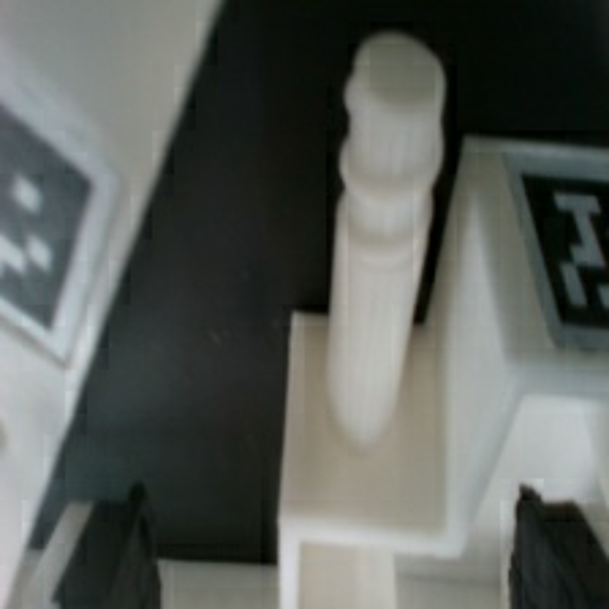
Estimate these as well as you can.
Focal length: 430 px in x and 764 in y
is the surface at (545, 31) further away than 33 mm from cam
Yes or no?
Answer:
Yes
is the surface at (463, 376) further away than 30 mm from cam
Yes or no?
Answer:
Yes
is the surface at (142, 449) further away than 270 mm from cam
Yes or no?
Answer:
No
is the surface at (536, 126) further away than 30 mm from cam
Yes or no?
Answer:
Yes
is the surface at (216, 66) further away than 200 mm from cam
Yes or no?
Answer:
No
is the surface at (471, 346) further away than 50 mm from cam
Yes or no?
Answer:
Yes
